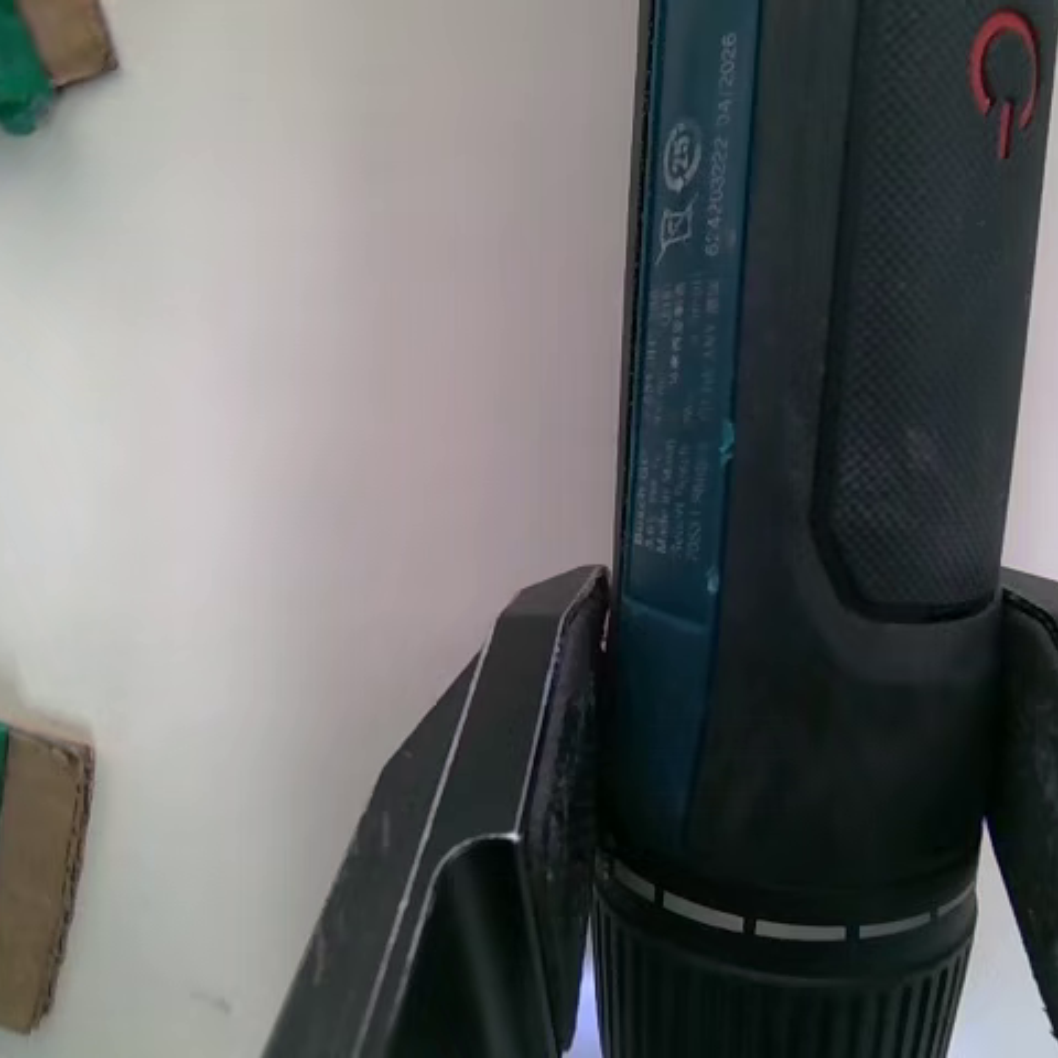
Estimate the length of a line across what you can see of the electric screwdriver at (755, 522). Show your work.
Actual size ≈ 3.4 cm
Endpoints: (620, 513), (1001, 540)
Apparent size = √((1001 − 620)² + (540 − 513)²) = 382 px
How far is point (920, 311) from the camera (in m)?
0.07
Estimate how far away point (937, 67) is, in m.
0.07
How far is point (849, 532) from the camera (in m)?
0.07
